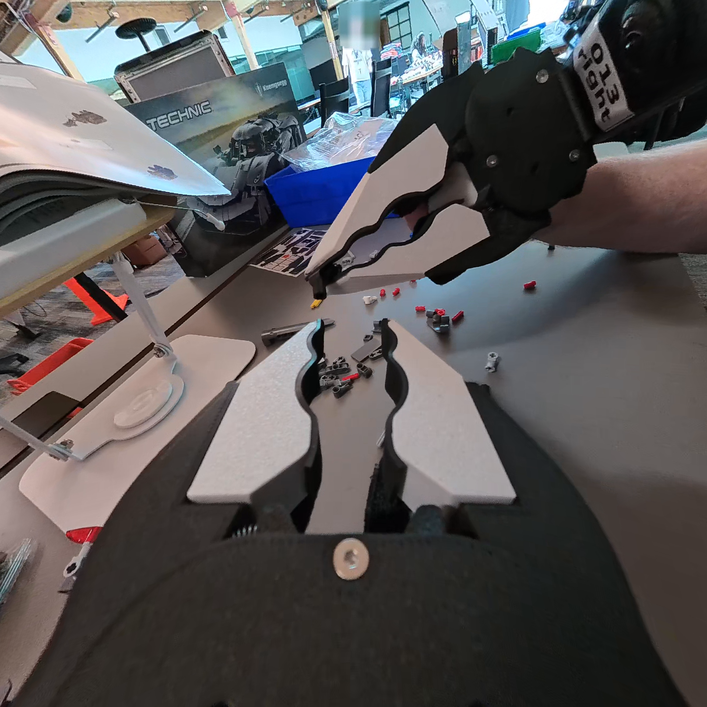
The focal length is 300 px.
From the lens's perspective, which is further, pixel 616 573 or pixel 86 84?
pixel 86 84

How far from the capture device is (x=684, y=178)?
0.230 metres

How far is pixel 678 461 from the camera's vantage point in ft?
0.533

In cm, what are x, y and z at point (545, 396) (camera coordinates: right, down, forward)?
(13.6, 3.1, 21.1)

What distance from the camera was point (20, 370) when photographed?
2448 millimetres

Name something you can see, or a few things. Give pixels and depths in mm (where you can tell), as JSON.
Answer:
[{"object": "light grey connector", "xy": [492, 360], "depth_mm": 236}, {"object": "yellow pin", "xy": [316, 303]}, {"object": "dark grey axle", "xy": [285, 333]}, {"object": "printed box", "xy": [229, 153], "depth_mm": 559}, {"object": "white stand", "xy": [134, 401], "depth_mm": 325}, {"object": "sticker sheet", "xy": [287, 252], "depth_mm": 557}]

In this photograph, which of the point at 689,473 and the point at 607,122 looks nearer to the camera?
the point at 607,122

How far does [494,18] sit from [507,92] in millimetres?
3490

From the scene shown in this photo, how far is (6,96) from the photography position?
0.259m

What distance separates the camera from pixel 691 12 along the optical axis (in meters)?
0.079

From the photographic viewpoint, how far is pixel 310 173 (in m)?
0.535

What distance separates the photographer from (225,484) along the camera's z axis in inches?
2.55

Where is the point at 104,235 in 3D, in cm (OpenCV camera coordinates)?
(-20.3, -9.6, 24.2)

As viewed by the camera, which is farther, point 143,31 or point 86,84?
point 143,31

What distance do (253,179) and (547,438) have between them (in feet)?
2.210

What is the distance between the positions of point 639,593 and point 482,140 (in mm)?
224

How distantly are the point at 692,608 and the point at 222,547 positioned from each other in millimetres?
195

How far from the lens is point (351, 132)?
1.947ft
